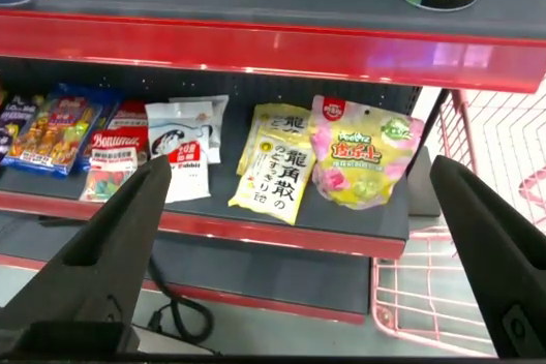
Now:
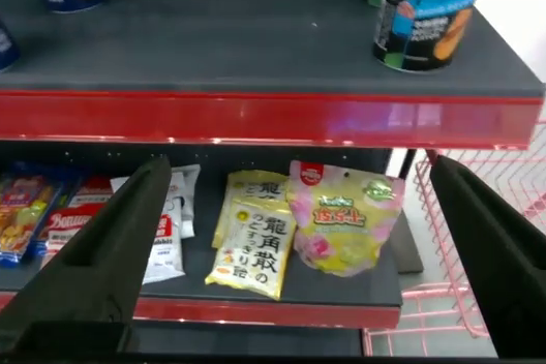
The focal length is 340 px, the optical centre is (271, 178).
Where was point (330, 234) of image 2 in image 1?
[346, 168]
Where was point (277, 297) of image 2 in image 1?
[293, 222]
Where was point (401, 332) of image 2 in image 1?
[408, 267]
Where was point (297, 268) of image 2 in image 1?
[313, 198]
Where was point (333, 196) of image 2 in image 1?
[352, 133]
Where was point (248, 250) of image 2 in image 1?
[269, 179]
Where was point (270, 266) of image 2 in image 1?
[288, 194]
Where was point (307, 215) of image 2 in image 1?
[326, 149]
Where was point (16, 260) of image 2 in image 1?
[65, 172]
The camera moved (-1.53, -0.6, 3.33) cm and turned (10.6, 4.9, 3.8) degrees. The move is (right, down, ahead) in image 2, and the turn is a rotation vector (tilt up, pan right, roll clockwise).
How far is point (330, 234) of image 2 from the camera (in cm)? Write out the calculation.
Match in image 1: (346, 168)
Lens distortion: small
With the camera's turn undone = (346, 168) rotated by (-10.6, -4.9, -3.8) degrees = (318, 227)
Disparity in x = 318 - 330 = -12 px
Pixels from centre = 318 - 271 = 47 px
Depth = (focal length × move right - pixels from centre × move ahead) / disparity = (340 × (-1.53) - 47 × 3.33) / (-12) = (-520.2 - 156.51) / (-12) = -676.71 / (-12) = 56.4 cm
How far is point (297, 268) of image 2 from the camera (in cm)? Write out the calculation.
Match in image 1: (313, 198)
Lens distortion: small
With the camera's turn undone = (313, 198) rotated by (-10.6, -4.9, -3.8) degrees = (288, 260)
Disparity in x = 288 - 297 = -9 px, too small to triangulate
Depth by eye ≈ 63.1 cm
